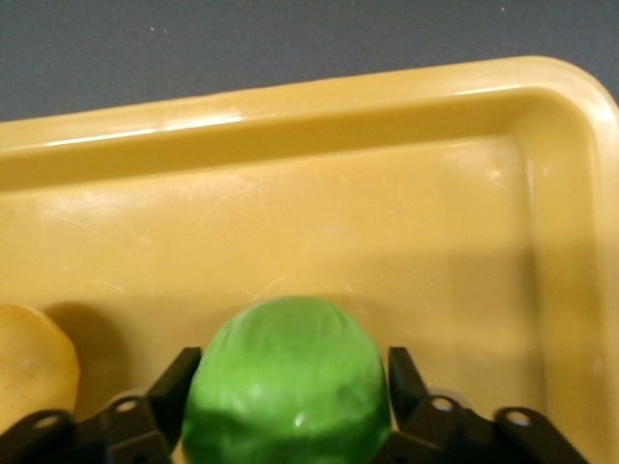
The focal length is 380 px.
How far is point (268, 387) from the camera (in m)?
0.112
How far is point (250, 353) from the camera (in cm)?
11.9
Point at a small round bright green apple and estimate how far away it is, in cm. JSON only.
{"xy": [288, 382], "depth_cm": 11.3}
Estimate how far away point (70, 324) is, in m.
0.184
